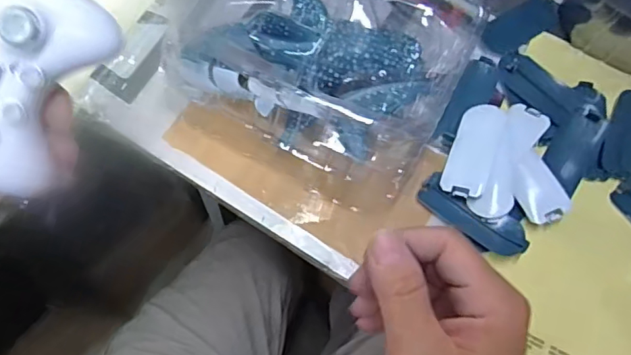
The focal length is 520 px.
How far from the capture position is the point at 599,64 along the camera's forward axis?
46.9 centimetres

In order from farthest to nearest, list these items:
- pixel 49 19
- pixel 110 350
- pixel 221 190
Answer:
1. pixel 110 350
2. pixel 221 190
3. pixel 49 19

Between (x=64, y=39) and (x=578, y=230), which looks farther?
(x=578, y=230)

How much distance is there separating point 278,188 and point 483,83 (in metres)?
0.192

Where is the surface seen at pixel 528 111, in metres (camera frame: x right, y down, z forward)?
(0.172, -0.053, 0.434)

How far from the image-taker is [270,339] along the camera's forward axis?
0.609 metres

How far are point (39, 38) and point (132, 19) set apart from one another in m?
0.200

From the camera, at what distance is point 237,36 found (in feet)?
1.244

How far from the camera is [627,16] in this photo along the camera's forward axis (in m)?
0.413

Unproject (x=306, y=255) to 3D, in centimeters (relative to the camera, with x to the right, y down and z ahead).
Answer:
(-0.7, 5.9, 39.8)

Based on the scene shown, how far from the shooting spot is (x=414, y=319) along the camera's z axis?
257mm

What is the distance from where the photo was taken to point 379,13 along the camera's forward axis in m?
0.459

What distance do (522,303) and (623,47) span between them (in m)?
0.284

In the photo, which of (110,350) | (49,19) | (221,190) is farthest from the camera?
(110,350)

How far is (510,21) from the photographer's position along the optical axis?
1.545 ft

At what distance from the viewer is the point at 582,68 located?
46.4 cm

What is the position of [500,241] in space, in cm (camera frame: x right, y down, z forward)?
(13.5, 4.7, 39.3)

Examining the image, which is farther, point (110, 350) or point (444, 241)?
point (110, 350)

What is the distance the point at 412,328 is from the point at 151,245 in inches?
27.97

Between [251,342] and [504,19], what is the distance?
1.353 feet

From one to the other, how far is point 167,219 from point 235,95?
586 mm

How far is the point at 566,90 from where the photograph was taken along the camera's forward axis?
17.27 inches

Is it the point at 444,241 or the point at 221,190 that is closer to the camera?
the point at 444,241
